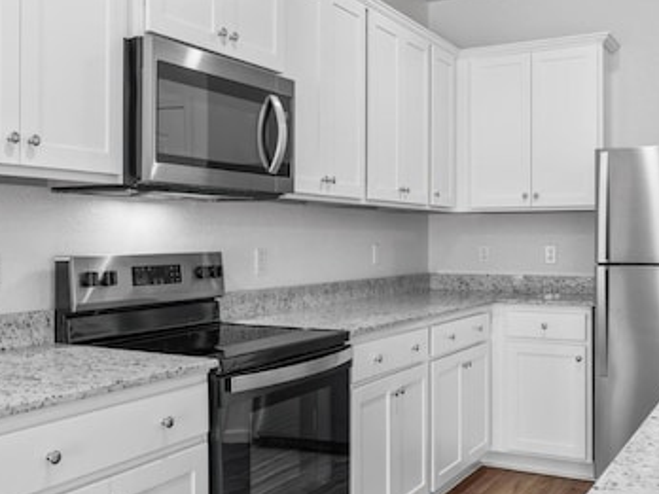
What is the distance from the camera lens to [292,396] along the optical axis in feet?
7.65

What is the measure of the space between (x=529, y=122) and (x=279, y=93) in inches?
79.6

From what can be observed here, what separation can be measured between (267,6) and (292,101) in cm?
33

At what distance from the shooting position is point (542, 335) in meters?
4.00

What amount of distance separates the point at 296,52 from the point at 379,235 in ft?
5.02

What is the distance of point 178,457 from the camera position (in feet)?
6.33

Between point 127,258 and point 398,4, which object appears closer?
point 127,258

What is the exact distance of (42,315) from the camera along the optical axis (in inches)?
89.2

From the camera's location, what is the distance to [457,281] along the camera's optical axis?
15.8 ft

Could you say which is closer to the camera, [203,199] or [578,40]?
[203,199]

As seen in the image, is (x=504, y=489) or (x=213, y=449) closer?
(x=213, y=449)

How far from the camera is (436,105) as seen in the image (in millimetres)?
4155

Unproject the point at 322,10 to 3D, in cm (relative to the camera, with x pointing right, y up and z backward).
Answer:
(-3, 94, -314)

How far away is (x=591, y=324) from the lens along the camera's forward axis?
389 cm

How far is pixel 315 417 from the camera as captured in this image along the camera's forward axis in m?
2.46

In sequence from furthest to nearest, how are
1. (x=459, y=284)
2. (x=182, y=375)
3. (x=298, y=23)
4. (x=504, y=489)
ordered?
(x=459, y=284) → (x=504, y=489) → (x=298, y=23) → (x=182, y=375)

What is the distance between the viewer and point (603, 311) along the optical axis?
12.2 ft

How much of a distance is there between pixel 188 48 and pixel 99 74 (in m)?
0.30

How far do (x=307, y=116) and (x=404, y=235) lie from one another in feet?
5.50

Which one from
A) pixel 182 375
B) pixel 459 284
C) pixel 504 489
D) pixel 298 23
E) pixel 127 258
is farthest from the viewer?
pixel 459 284

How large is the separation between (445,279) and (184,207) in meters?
2.38

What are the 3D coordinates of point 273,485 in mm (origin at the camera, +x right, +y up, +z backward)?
(-159, -682, -2264)

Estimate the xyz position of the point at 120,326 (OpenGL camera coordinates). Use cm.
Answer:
(-64, -24, -244)
